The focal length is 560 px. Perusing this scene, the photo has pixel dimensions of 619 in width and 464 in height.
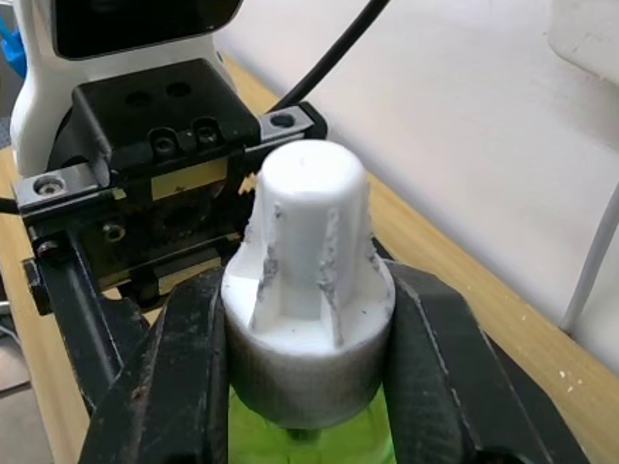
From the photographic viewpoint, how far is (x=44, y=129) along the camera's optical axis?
0.14 m

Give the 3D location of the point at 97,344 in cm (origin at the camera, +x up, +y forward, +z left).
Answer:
(-2.3, 10.7, 4.3)

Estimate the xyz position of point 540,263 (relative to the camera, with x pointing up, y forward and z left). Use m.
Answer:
(-0.020, 0.360, -0.143)

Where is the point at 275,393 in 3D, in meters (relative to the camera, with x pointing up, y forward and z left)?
(-0.024, 0.082, 0.005)

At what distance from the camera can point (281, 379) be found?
0.260ft

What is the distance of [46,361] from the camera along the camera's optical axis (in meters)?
0.37

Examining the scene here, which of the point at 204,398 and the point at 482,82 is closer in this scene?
the point at 204,398

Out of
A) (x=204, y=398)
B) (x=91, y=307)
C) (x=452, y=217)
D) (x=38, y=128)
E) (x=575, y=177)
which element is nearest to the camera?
(x=204, y=398)

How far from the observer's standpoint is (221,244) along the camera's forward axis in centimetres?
15.7

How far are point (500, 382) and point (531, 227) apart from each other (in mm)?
307

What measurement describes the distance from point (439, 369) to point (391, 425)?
22 millimetres

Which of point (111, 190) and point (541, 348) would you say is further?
point (541, 348)

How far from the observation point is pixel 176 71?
135 mm

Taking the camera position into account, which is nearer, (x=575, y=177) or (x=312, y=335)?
(x=312, y=335)

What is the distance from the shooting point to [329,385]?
0.08m

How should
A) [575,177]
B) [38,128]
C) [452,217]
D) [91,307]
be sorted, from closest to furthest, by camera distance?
[91,307] < [38,128] < [575,177] < [452,217]

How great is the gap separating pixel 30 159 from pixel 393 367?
0.11m

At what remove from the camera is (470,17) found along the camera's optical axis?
0.32 meters

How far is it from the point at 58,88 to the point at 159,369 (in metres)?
0.09

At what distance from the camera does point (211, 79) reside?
135mm

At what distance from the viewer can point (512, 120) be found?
12.81 inches

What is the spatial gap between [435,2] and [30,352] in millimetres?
356

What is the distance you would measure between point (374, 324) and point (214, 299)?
2.3cm
